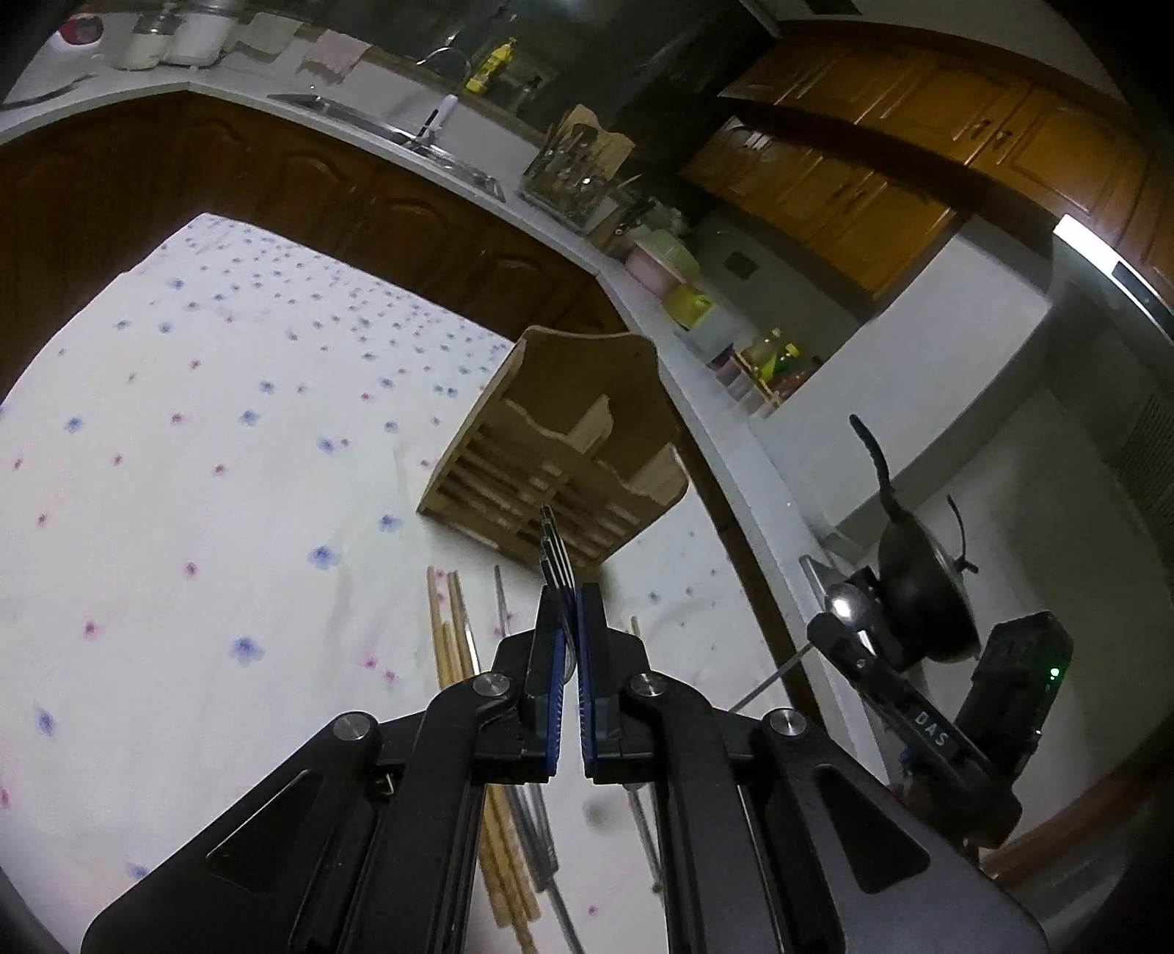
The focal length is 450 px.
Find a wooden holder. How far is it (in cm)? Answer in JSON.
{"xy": [596, 385], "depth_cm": 32.0}
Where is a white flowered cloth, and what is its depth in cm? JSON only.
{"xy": [221, 448], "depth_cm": 23.2}
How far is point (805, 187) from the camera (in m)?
1.00
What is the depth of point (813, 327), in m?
1.22
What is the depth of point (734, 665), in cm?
43.7
